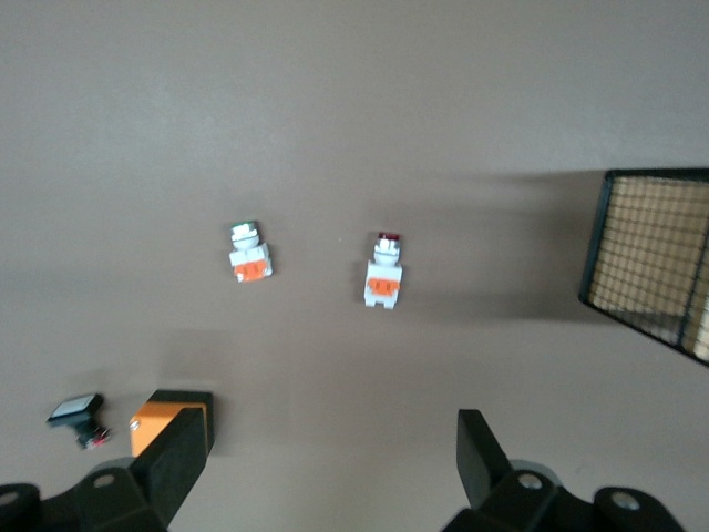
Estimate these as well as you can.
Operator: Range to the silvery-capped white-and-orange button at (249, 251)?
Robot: 46.2 centimeters
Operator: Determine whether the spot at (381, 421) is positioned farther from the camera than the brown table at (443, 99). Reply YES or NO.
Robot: YES
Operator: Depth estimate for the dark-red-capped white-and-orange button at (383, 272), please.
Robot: 47.2 centimeters
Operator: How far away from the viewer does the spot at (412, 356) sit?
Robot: 52.6 centimeters
